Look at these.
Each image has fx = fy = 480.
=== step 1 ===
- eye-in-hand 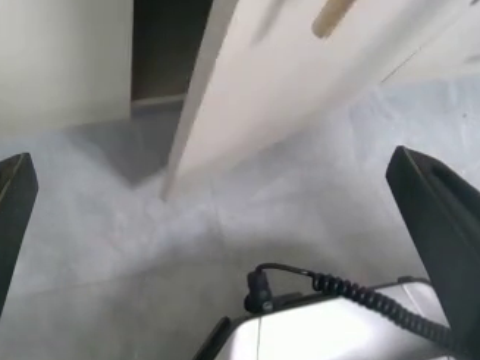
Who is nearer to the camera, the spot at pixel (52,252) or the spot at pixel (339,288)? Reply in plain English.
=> The nearer to the camera, of the spot at pixel (52,252) and the spot at pixel (339,288), is the spot at pixel (339,288).
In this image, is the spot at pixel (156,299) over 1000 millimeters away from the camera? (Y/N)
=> N.
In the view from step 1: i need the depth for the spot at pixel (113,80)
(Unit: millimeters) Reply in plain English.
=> Relative to the camera, the spot at pixel (113,80) sits at a depth of 518 millimeters.
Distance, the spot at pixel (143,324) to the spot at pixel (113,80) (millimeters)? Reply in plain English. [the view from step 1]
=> A straight line from the spot at pixel (143,324) to the spot at pixel (113,80) would be 382 millimeters long.
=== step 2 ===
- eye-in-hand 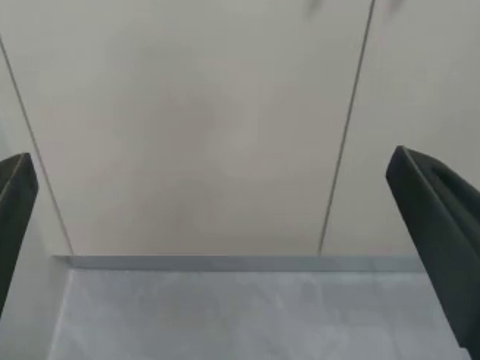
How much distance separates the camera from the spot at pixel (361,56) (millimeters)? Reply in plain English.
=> The spot at pixel (361,56) appears at a camera distance of 515 millimeters.
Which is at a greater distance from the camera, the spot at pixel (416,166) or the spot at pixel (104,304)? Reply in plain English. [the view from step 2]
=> Of the spot at pixel (416,166) and the spot at pixel (104,304), the one farther from the camera is the spot at pixel (104,304).
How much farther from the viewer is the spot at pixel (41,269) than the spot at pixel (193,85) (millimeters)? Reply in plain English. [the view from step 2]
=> Subtracting the depth of the spot at pixel (193,85) from that of the spot at pixel (41,269) gives 164 millimeters.
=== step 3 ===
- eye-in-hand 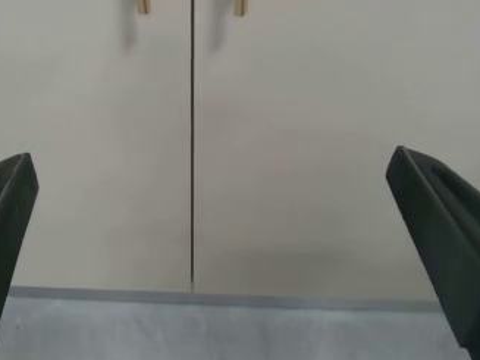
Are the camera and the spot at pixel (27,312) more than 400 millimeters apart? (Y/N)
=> Y.
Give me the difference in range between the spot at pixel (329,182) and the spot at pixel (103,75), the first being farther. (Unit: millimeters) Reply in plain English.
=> The depth of the spot at pixel (329,182) exceeds that of the spot at pixel (103,75) by 103 millimeters.
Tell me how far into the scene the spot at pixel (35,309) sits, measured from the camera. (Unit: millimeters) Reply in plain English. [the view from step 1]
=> In camera coordinates, the spot at pixel (35,309) has a depth of 678 millimeters.
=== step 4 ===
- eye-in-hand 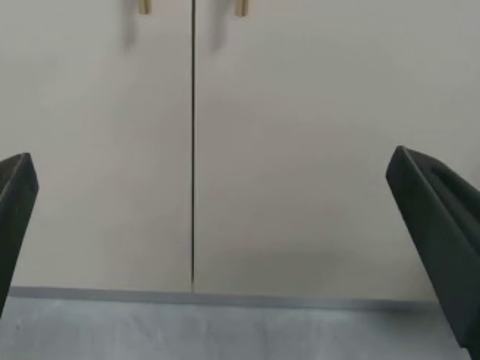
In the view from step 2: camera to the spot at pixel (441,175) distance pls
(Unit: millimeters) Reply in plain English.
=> The z-distance from the camera to the spot at pixel (441,175) is 135 millimeters.
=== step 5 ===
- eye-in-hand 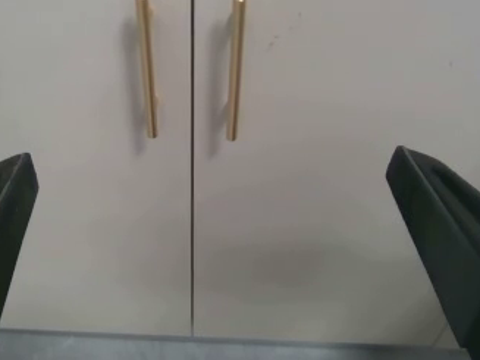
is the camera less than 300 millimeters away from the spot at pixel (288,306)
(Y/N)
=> N.
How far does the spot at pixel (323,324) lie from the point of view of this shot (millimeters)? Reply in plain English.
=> The distance between the camera and the spot at pixel (323,324) comes out to 730 millimeters.
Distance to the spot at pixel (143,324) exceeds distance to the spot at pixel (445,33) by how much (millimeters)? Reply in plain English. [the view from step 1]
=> The range offset of the spot at pixel (143,324) beyond the spot at pixel (445,33) is 96 millimeters.
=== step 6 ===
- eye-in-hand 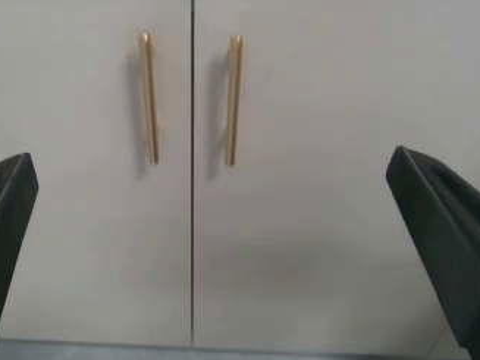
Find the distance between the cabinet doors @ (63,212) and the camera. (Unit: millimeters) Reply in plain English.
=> Along the camera's viewing axis, the cabinet doors @ (63,212) are 547 millimeters out.
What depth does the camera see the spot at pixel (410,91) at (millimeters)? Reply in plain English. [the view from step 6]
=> From where the picture was taken, the spot at pixel (410,91) is about 460 millimeters away.
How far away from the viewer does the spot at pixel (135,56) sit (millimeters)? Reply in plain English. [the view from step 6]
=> The distance between the camera and the spot at pixel (135,56) comes out to 419 millimeters.
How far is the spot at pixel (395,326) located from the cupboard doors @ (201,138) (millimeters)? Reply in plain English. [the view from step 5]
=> The distance from the spot at pixel (395,326) to the cupboard doors @ (201,138) is 453 millimeters.
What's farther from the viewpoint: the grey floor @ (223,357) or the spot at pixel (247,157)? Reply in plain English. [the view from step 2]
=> Out of the grey floor @ (223,357) and the spot at pixel (247,157), the one further from the camera is the grey floor @ (223,357).
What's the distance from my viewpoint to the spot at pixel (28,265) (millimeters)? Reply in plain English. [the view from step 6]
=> Measured from the camera, the spot at pixel (28,265) is 614 millimeters away.
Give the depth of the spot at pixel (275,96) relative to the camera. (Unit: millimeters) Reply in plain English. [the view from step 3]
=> The spot at pixel (275,96) lies at roughly 456 millimeters from the camera.
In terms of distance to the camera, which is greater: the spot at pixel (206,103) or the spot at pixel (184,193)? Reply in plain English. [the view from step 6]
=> As for the spot at pixel (206,103) and the spot at pixel (184,193), the farther away is the spot at pixel (184,193).
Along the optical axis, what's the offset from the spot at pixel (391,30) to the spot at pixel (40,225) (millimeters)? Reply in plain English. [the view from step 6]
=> Depth-wise, the spot at pixel (40,225) exceeds the spot at pixel (391,30) by 146 millimeters.
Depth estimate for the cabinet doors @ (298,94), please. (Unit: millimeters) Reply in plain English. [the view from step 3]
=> The cabinet doors @ (298,94) sit 456 millimeters from the camera.
